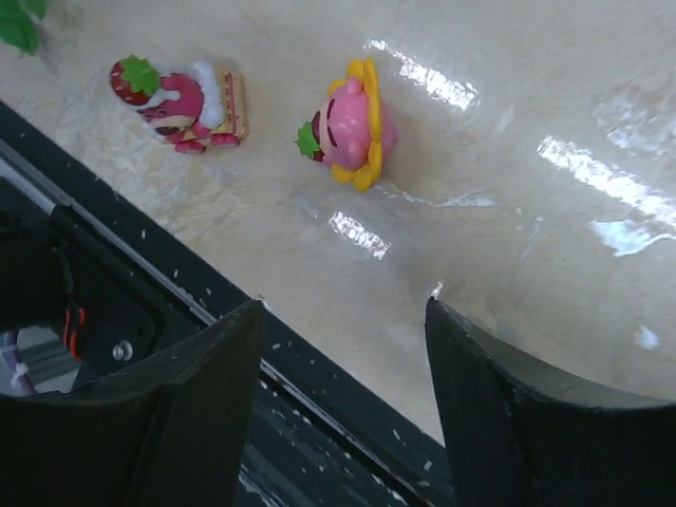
Input: For this image, determine the depth of the flower-topped bear @ (354,121). (in m) Reply in plain English.
Output: The camera is separated from the flower-topped bear @ (354,121) by 0.168 meters.
Input: which is nearer, the strawberry-topped bear @ (185,100) or point (270,351)
Reply in plain English.
Output: Of the strawberry-topped bear @ (185,100) and point (270,351), the one in front from the camera's view is the strawberry-topped bear @ (185,100).
Input: What is the depth value of point (507,474), in m? Reply in plain English.
Output: Relative to the camera, point (507,474) sits at a depth of 0.077 meters.
Input: How far apart are the strawberry-topped bear @ (185,100) and point (270,351) in real space, point to point, in m? Reply in plain English.
Output: Taking depth into account, the strawberry-topped bear @ (185,100) and point (270,351) are 0.152 meters apart.
Input: What distance is point (187,418) from the camera at, in m? Reply in plain English.
Output: From the lens, point (187,418) is about 0.082 meters away.
Input: depth check: point (110,55) beyond point (315,95)?
Output: Yep.
Input: how far behind point (337,76), depth-wise, is point (48,102), in m? Reply in plain English.
Output: Subtracting the depth of point (337,76) from that of point (48,102) gives 0.081 meters.
Input: Give me the direct distance from the flower-topped bear @ (354,121) to point (110,55). (in m) Reply in plain English.
Output: A string stretched from the flower-topped bear @ (354,121) to point (110,55) would measure 0.216 meters.
